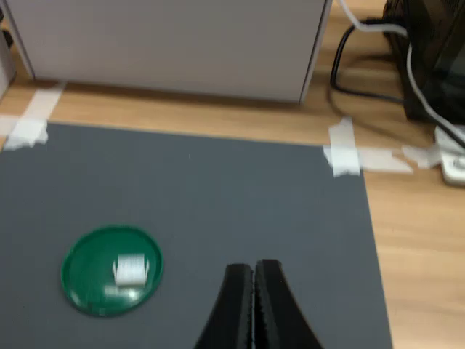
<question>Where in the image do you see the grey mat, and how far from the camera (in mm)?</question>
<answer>(240, 197), 459 millimetres</answer>
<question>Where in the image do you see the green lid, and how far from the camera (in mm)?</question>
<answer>(112, 270), 396 millimetres</answer>
